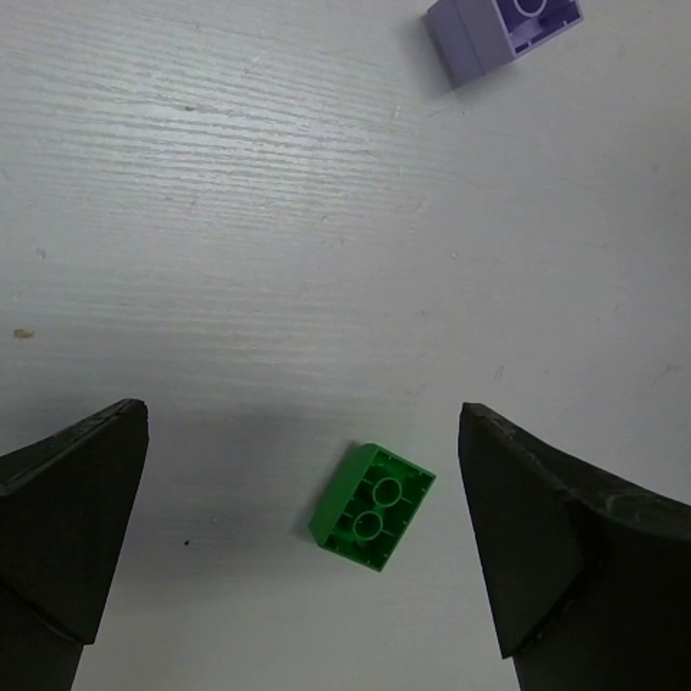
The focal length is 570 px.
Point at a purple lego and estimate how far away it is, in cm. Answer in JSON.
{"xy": [480, 35], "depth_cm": 20.0}
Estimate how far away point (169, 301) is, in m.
0.214
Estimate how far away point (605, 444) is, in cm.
28.5
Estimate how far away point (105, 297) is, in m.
0.207
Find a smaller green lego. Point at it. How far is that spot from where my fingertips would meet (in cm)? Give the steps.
Where the fingertips would meet: pixel (299, 414), depth ≈ 14.9 cm
Smaller green lego: pixel (377, 490), depth ≈ 23.9 cm
Forward = object depth − fingertip depth = 23.9 − 14.9 = 9.0 cm
Right of the fingertips ≈ 3.0 cm
Down from the fingertips ≈ 4.2 cm
Total distance = √(forward² + right² + down²) = √(9.0² + 3.0² + 4.2²) = 10.4 cm
